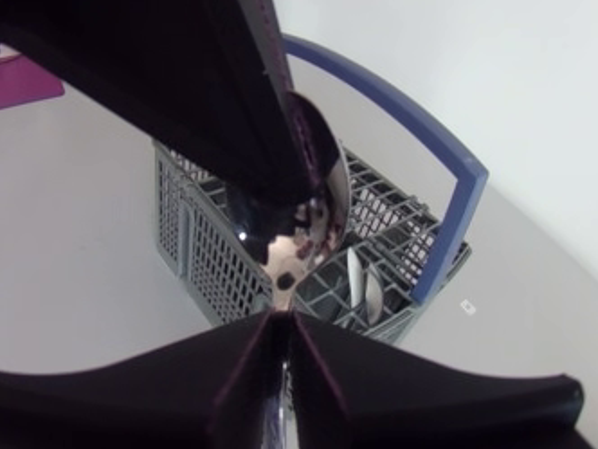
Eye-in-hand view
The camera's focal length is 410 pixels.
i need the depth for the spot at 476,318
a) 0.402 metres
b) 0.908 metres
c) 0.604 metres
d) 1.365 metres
a
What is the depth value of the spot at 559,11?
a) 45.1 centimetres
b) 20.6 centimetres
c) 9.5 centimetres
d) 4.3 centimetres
a
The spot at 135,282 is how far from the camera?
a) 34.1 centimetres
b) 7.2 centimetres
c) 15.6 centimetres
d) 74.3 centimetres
a
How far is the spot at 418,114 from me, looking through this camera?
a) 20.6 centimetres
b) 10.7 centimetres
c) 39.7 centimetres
a
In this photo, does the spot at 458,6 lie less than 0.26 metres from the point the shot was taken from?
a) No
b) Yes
a
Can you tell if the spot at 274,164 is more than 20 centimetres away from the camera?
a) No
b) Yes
a
